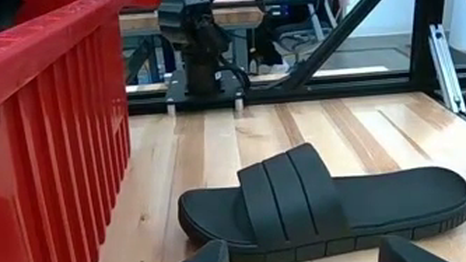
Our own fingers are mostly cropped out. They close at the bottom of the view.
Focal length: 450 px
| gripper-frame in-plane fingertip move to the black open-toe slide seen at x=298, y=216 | right 1 cm / down 9 cm |
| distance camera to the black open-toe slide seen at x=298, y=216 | 36 cm |
